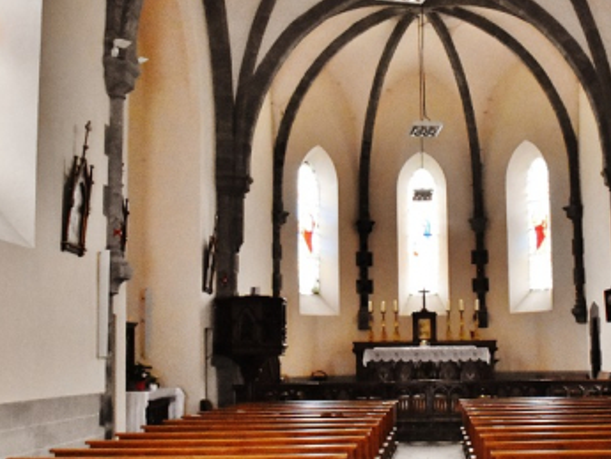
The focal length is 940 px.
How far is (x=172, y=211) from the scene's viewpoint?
16.0m

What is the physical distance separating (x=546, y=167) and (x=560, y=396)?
29.3 feet

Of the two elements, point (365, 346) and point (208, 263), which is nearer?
point (208, 263)

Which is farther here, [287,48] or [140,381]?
[287,48]

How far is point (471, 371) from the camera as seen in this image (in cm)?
2037

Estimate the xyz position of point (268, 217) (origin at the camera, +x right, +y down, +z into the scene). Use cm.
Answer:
(-84, -29, 2205)

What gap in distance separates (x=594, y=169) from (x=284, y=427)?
13.2 metres

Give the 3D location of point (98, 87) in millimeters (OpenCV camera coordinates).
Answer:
(-2326, -1608, 11007)

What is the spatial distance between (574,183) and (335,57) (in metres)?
6.73

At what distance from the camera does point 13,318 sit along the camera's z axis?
872cm

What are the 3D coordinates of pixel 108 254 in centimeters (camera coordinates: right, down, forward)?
(-223, 28, 1109)

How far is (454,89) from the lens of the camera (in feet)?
83.0

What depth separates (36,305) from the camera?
9206 millimetres

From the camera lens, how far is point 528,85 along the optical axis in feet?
78.6

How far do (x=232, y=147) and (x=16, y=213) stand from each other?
843 centimetres

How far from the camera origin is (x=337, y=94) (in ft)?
81.8

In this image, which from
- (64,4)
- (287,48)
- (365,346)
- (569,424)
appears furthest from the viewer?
(365,346)

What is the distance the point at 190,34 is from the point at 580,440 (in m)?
10.5

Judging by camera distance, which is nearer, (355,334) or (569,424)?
(569,424)

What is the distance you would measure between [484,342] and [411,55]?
761 centimetres

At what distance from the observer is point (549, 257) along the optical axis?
23478 millimetres

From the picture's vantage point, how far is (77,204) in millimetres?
10272

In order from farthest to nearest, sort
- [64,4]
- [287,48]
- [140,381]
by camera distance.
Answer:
[287,48]
[140,381]
[64,4]
